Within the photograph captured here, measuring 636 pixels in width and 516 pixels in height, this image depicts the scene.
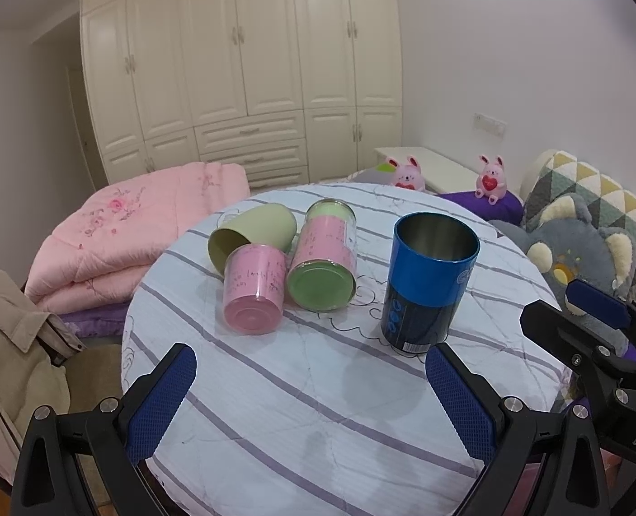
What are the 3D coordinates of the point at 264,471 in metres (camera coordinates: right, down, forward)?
(-0.036, 0.147, 0.149)

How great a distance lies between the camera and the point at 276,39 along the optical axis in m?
1.452

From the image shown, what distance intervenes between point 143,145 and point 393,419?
2190 mm

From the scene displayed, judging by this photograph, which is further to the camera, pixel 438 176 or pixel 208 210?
pixel 438 176

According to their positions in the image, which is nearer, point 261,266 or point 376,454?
point 376,454

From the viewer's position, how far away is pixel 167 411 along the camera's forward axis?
76mm

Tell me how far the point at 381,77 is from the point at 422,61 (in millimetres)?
377

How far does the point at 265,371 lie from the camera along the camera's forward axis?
0.223 metres

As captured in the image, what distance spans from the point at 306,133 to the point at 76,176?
2713mm

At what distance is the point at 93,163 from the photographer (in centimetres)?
248.7

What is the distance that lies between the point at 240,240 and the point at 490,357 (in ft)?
0.978

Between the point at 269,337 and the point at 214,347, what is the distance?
0.182 feet

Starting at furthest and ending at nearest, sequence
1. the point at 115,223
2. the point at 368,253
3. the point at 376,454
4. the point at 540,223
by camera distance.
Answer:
the point at 115,223
the point at 540,223
the point at 368,253
the point at 376,454

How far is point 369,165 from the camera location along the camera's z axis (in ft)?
7.113

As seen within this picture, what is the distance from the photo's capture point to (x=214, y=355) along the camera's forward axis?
23.7 centimetres

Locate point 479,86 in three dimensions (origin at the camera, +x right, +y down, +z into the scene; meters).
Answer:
(0.860, -0.913, 1.080)

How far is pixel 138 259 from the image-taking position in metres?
0.750

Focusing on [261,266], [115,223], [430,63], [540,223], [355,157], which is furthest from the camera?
[355,157]

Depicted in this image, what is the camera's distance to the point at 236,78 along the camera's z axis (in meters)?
1.562

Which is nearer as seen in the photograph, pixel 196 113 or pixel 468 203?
pixel 468 203

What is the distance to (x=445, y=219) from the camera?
0.209 meters

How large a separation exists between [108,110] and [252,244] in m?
2.120

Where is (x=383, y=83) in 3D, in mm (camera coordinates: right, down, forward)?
(507, -1334, 1785)
